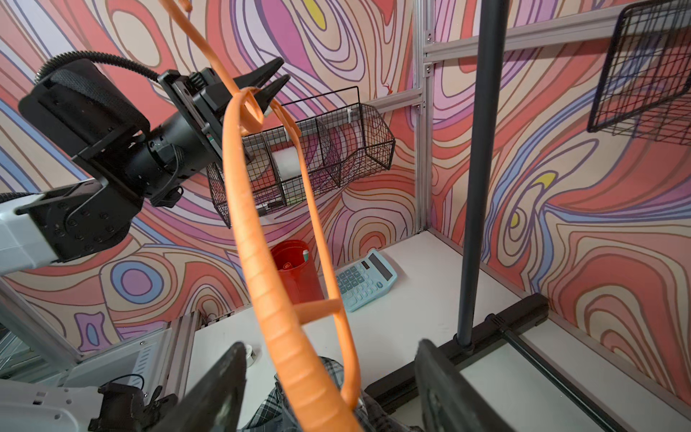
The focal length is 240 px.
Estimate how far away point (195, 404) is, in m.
0.070
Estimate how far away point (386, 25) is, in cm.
55.0
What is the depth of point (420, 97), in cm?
62.5
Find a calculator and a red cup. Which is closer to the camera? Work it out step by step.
Calculator: pixel (365, 281), depth ≈ 60.7 cm
Red cup: pixel (296, 270), depth ≈ 49.6 cm
Depths: 49.6 < 60.7
Closer: red cup
